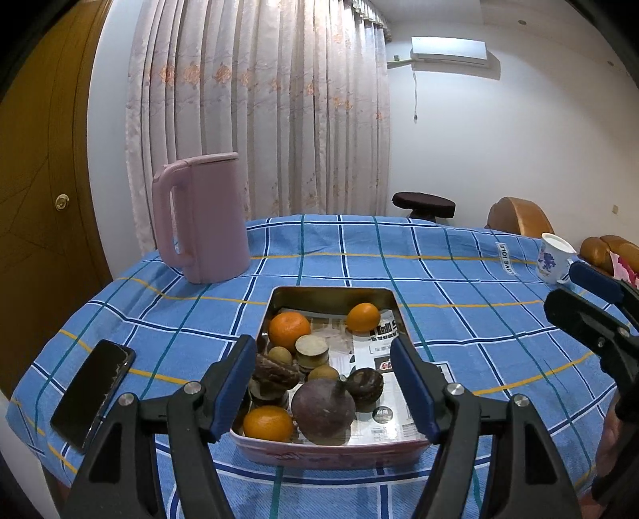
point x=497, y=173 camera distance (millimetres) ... 1918
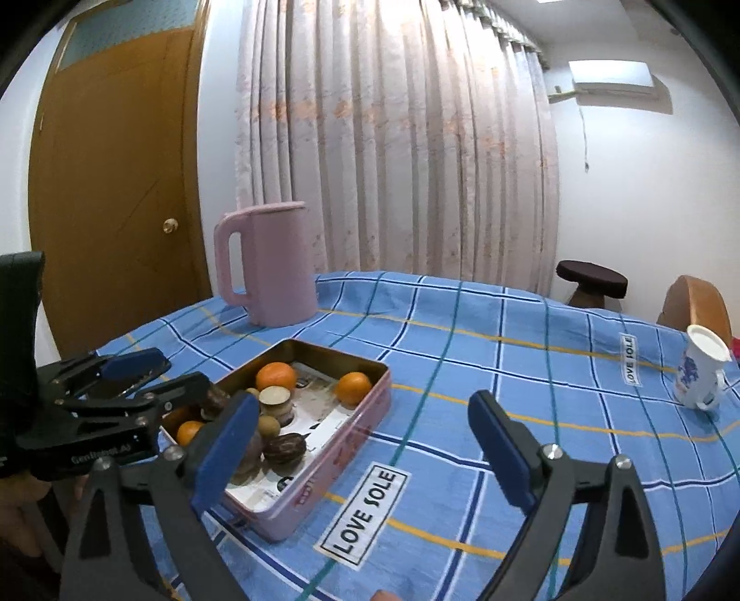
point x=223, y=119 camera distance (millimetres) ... 792
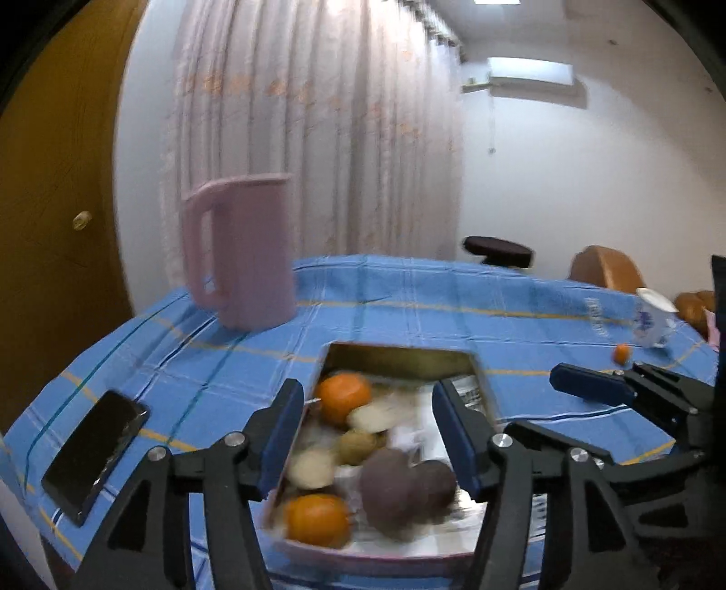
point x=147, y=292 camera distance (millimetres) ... 742
